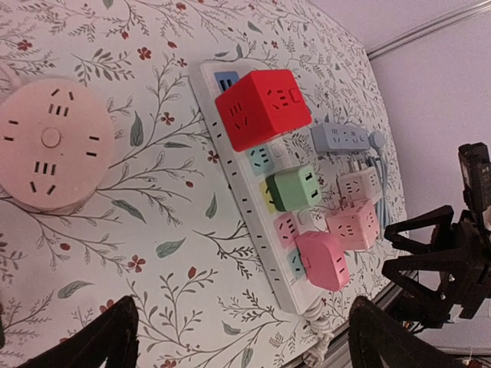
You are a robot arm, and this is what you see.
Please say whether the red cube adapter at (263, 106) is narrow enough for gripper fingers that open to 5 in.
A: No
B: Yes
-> B
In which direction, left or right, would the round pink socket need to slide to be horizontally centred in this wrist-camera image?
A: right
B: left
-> A
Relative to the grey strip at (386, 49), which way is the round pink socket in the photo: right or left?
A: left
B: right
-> A
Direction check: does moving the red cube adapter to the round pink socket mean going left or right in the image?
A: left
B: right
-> A
